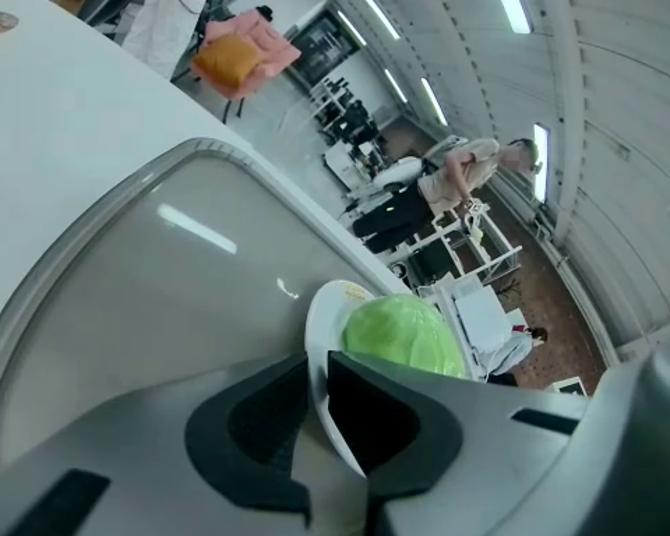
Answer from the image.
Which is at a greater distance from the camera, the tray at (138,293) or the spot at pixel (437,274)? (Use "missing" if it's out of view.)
the spot at pixel (437,274)
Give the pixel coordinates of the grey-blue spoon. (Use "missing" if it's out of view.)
missing
